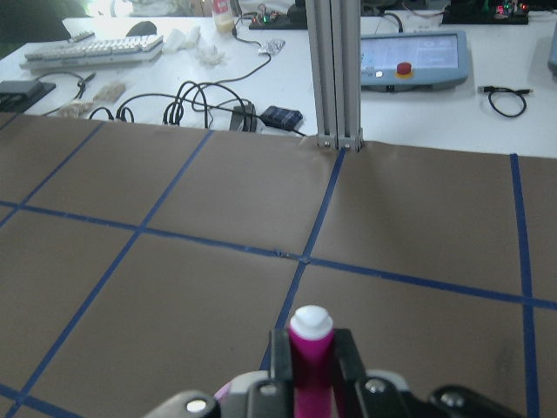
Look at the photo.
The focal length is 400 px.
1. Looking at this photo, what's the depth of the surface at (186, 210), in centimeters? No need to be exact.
It's 60 centimeters away.
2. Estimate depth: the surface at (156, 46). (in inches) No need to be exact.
Close to 45 inches.
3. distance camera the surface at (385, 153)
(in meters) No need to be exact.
0.62 meters from the camera.
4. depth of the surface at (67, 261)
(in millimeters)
It's 561 millimeters away.
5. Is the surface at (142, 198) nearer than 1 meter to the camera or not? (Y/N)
Y.
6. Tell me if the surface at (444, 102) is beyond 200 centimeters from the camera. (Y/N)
N.
